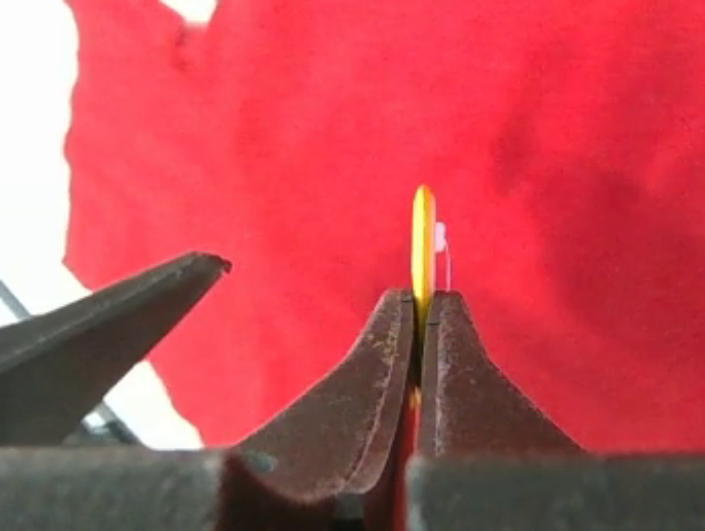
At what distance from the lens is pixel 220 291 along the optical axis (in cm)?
33.3

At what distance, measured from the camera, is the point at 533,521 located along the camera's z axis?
1.27 inches

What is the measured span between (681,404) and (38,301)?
42.9 cm

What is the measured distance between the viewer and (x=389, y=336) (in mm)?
119

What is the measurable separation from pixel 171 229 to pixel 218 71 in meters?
0.100

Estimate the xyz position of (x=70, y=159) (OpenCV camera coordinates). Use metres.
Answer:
(-0.132, -0.051, 0.399)

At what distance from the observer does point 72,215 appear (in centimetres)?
42.1

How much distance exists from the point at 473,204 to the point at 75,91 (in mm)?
229

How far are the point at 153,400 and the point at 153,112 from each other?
0.172 meters

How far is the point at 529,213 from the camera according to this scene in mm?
199

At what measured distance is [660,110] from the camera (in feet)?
0.529

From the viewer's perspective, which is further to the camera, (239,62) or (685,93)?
(239,62)

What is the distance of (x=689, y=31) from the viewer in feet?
0.492

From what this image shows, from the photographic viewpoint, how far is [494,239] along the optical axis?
0.690 feet

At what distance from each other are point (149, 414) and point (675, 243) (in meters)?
0.338

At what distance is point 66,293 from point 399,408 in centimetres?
42.0

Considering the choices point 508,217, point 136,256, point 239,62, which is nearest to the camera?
point 508,217

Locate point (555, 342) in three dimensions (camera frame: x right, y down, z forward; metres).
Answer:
(0.053, 0.020, 0.207)

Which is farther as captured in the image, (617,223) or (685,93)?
(617,223)

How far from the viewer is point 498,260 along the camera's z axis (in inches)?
8.35

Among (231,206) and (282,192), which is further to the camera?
(231,206)

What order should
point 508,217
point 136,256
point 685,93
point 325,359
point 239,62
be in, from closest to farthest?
point 685,93 < point 508,217 < point 239,62 < point 325,359 < point 136,256

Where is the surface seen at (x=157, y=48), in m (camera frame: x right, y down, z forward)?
(-0.071, -0.080, 0.302)
